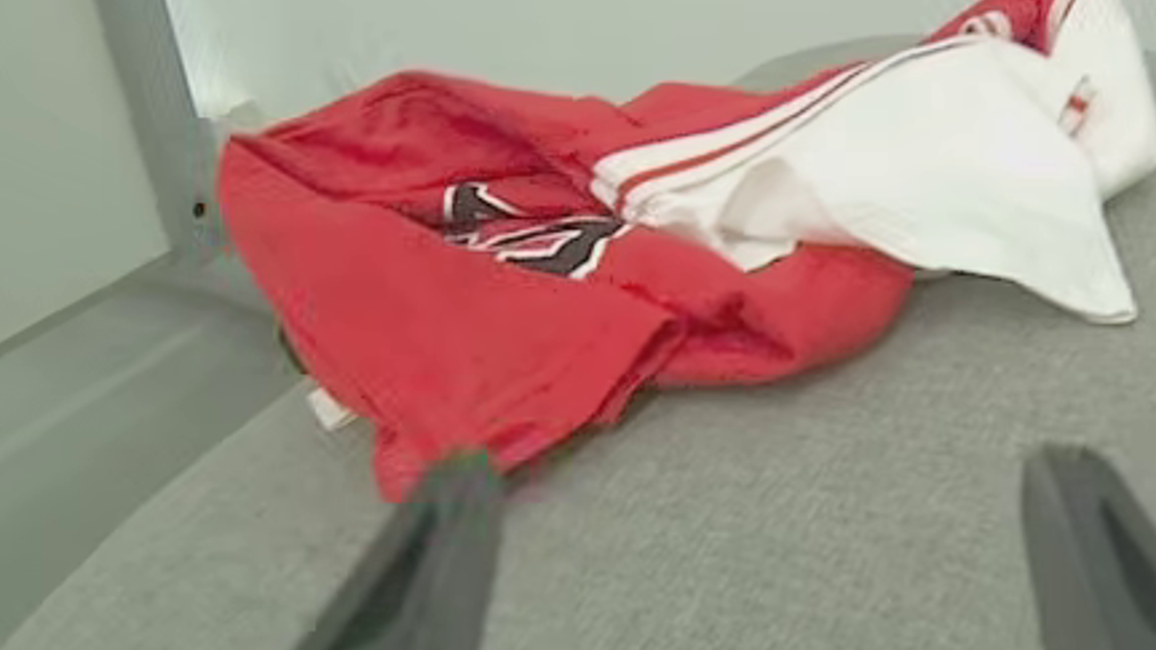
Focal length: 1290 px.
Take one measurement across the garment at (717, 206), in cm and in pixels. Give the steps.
Real size ≈ 25.4 cm
Endpoints: (278, 314), (1149, 101)
Size in the image = √((1149 − 278)² + (314 − 101)²) = 897 px
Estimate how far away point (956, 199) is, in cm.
34.0
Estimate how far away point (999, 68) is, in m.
0.376
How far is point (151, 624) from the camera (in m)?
0.290
